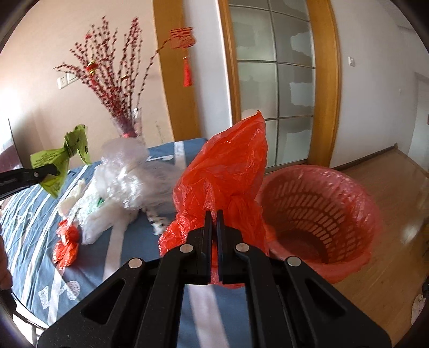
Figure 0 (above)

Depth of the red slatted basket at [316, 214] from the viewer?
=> 396mm
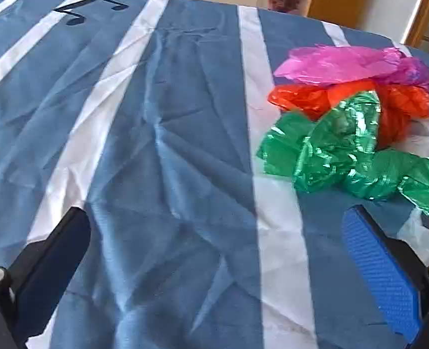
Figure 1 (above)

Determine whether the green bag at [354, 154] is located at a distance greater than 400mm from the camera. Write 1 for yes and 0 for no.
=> 0
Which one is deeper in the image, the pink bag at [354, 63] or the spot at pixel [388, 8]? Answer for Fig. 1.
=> The spot at pixel [388, 8]
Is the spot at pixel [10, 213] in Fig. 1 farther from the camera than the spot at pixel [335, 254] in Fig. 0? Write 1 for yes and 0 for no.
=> 0
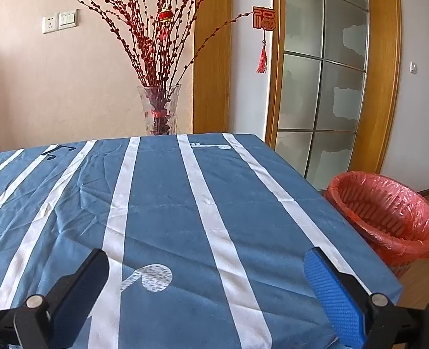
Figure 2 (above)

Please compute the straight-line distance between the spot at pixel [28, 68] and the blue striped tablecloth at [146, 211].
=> 1000mm
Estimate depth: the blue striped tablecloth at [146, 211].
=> 329mm
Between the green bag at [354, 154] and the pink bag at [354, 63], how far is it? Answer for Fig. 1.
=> 93mm
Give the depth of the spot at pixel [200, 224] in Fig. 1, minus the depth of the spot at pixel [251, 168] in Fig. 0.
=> 38mm
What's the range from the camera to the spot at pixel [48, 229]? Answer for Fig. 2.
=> 269mm
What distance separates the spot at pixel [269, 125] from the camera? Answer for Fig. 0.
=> 1350mm
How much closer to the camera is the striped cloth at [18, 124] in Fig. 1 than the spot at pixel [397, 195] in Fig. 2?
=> 268mm
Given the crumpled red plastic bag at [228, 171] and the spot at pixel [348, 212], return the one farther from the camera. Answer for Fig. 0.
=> The spot at pixel [348, 212]
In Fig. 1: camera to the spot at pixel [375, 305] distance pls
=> 150mm
